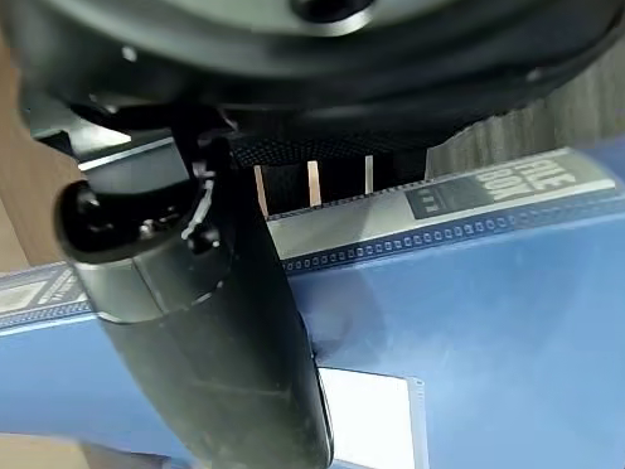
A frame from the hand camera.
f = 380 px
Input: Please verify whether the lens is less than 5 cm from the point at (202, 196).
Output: no
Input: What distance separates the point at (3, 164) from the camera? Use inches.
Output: 16.1 in
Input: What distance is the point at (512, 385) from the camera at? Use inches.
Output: 4.6 in
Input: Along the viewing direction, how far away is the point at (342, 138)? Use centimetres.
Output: 7.3 cm
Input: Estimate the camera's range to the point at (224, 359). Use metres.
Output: 0.074 m
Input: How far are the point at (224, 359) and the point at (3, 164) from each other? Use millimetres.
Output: 477 mm
